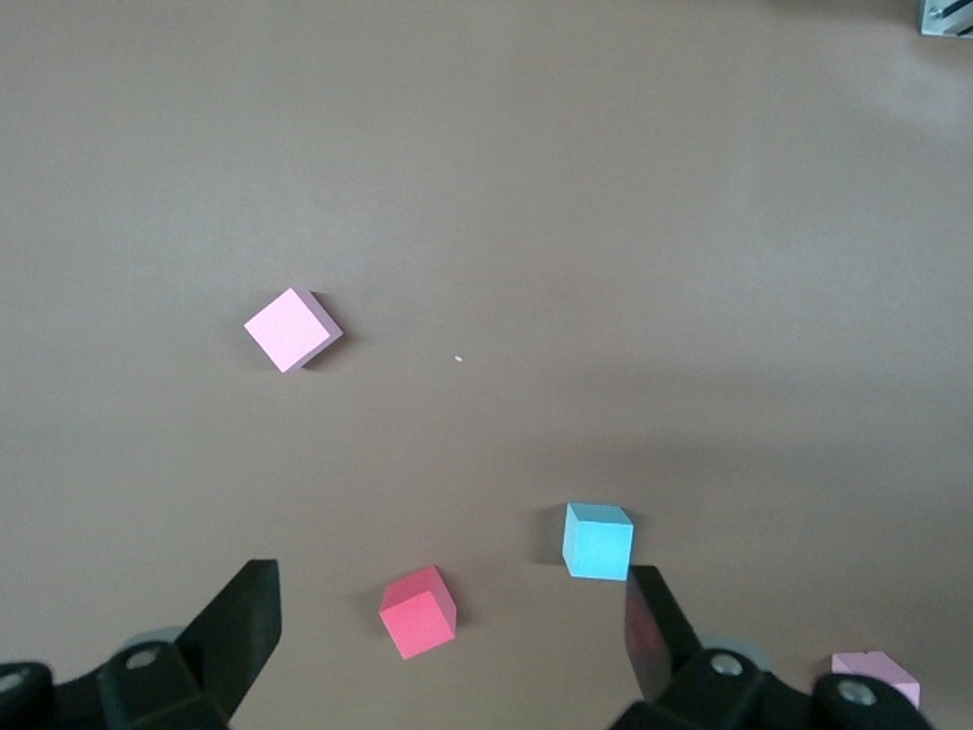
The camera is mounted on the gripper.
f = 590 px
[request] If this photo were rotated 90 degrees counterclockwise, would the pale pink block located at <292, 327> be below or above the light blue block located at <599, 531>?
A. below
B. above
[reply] A.
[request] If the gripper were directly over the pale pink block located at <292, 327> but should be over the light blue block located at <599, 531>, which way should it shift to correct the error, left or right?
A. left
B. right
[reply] B.
